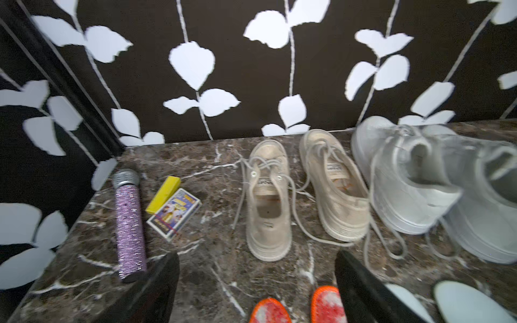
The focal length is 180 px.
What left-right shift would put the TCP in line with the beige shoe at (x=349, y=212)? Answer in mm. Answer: Right by 150 millimeters
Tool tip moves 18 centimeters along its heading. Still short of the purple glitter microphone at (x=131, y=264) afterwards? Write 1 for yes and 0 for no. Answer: 0
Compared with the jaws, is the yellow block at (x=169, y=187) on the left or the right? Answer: Left
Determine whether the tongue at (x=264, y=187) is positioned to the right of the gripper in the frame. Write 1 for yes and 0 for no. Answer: 1
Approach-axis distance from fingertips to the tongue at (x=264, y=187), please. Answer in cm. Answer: 19.7 centimeters
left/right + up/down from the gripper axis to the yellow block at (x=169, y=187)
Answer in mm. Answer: Left by 192 millimeters, down by 159 millimeters
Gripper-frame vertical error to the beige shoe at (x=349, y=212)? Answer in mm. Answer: Down by 115 millimeters
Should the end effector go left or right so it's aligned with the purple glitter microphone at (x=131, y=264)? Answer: Left
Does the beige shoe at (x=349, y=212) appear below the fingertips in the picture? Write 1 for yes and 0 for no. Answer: 0
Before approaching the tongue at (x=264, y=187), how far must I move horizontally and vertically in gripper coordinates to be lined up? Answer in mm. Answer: Right by 19 millimeters, down by 100 millimeters
